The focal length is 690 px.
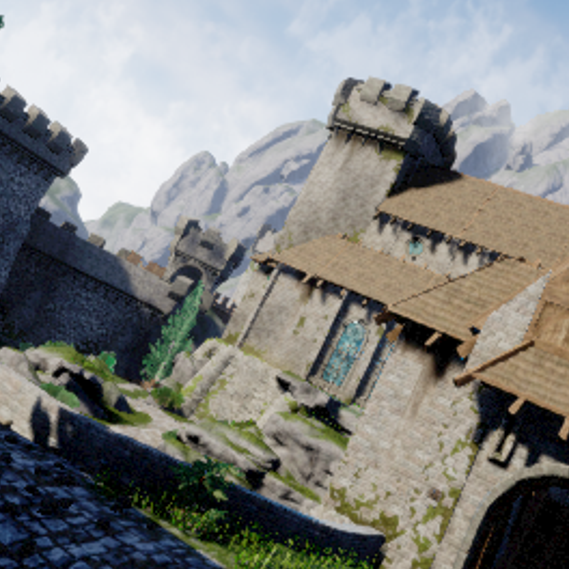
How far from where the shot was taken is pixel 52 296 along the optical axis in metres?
64.8

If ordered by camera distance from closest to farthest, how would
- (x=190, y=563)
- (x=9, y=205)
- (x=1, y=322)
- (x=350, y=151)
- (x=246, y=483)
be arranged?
(x=190, y=563) < (x=246, y=483) < (x=350, y=151) < (x=9, y=205) < (x=1, y=322)

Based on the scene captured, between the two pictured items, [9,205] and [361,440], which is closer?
[361,440]

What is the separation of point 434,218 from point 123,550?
115 ft

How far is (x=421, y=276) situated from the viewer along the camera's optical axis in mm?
39914

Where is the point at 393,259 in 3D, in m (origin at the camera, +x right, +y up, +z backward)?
(6.79, 1.55, -41.28)

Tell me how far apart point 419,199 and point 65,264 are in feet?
113

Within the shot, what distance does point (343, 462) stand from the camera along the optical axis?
19.0m

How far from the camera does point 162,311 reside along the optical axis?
6478 cm

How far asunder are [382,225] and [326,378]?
10956mm

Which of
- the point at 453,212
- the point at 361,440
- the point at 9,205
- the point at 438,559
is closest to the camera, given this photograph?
the point at 438,559

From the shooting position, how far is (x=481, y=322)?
1556cm

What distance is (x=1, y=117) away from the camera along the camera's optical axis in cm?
5328

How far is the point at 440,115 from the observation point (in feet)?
152

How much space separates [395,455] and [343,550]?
324 cm

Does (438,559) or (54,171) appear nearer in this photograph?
(438,559)

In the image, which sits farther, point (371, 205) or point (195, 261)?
point (195, 261)

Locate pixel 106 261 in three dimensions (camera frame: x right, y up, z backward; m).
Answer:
(-15.33, 2.26, -64.83)

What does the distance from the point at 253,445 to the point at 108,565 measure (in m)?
13.8

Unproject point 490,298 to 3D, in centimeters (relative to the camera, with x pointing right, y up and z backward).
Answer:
(596, -39, -1916)

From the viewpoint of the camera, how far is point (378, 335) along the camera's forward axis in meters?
38.3

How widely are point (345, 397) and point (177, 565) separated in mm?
27412

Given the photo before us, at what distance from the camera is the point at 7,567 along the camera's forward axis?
9.60 metres
